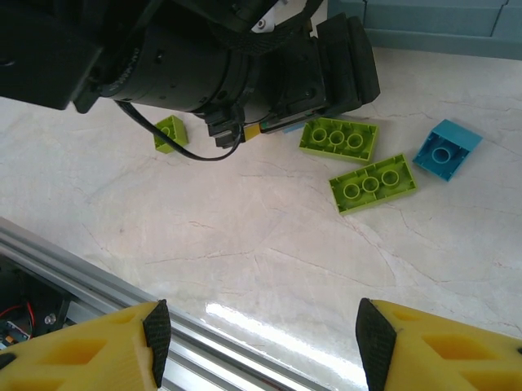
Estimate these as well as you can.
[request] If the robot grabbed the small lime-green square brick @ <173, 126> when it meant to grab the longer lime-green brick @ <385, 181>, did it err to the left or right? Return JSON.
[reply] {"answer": "left"}
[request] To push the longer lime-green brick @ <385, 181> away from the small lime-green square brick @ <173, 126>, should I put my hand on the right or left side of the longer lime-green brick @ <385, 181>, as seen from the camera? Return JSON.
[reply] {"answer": "left"}
